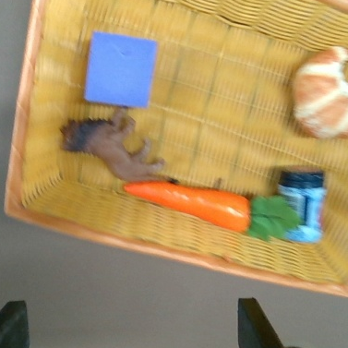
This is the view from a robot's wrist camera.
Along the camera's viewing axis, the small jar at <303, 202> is 0.39 m out.
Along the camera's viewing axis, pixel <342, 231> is 0.42 m out.
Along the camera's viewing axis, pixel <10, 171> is 0.34 m out.
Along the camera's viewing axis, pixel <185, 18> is 0.38 m out.
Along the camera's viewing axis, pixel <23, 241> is 0.42 m out.
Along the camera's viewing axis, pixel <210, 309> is 0.46 m out.
